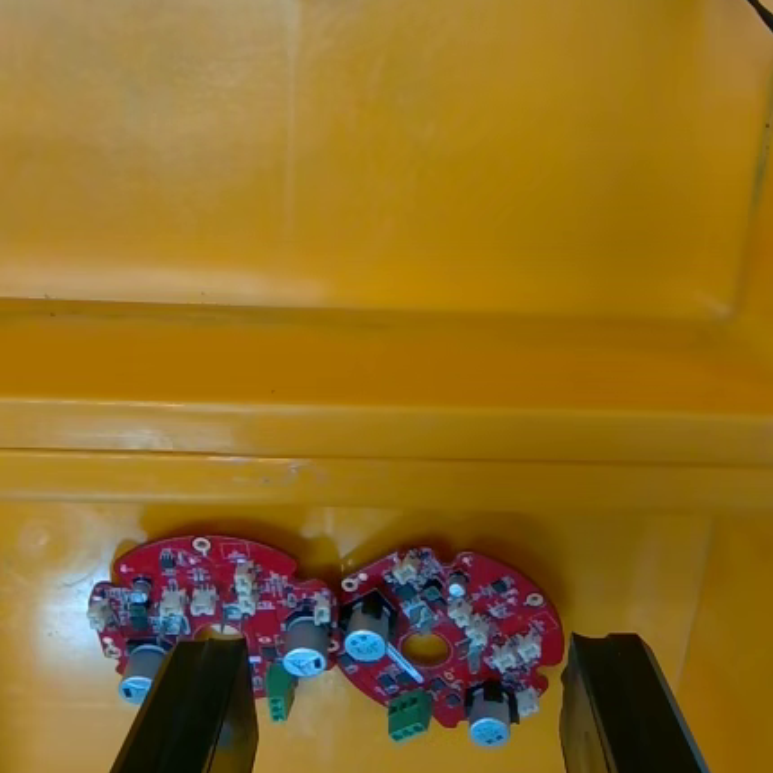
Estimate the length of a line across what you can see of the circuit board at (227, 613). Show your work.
True size ≈ 9.1 cm
Endpoints: (93, 590), (337, 633)
Size in the image = √((337 - 93)² + (633 - 590)²) = 248 px
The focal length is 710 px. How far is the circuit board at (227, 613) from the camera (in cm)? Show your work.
Distance from the camera = focal length × true size / size in the image = 710 × 9.1 / 248 = 26.1 cm
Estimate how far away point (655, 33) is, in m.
0.214
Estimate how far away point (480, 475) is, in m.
0.187
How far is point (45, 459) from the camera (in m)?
0.181
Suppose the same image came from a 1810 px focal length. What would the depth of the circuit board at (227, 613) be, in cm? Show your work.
Distance from the camera = focal length × true size / size in the image = 1810 × 9.1 / 248 = 66.4 cm
